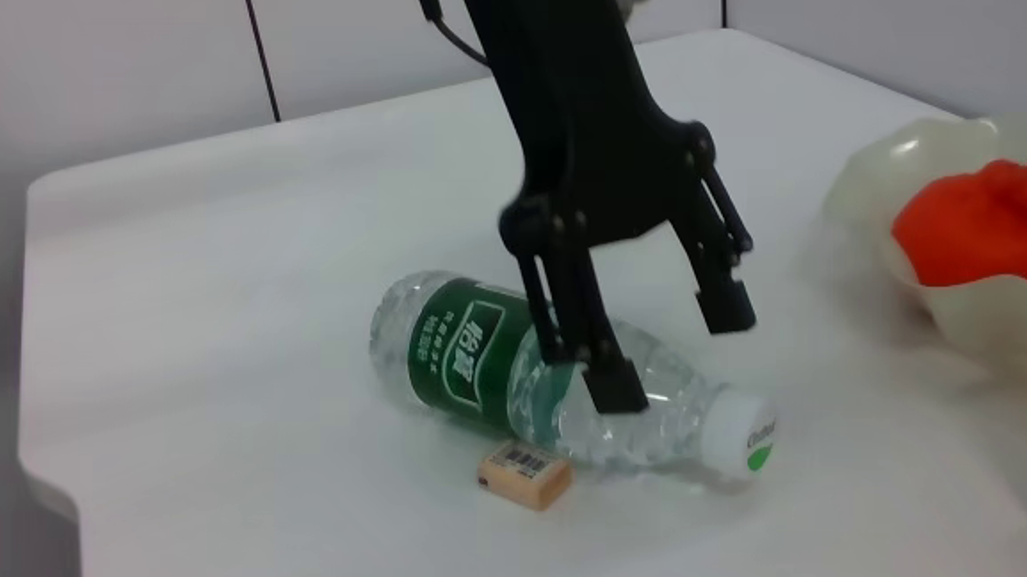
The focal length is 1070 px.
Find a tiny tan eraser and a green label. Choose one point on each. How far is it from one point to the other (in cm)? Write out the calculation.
Tiny tan eraser: at (525, 474), depth ≈ 42.0 cm
Green label: at (465, 351), depth ≈ 43.8 cm
Offset in the image plane ≈ 5.4 cm
Depth offset = 43.8 - 42.0 = 1.8 cm
Straight-line distance = sqrt(offset in the image plane^2 + depth offset^2) = sqrt(5.4^2 + 1.8^2) = 5.7 cm
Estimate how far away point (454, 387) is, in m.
0.443
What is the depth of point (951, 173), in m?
0.569
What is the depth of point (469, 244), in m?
0.639
